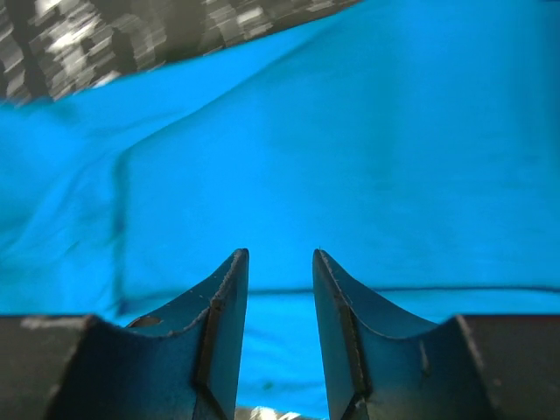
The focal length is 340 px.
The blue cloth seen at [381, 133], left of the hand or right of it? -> right
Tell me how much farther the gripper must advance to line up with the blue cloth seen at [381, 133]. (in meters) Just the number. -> 0.122
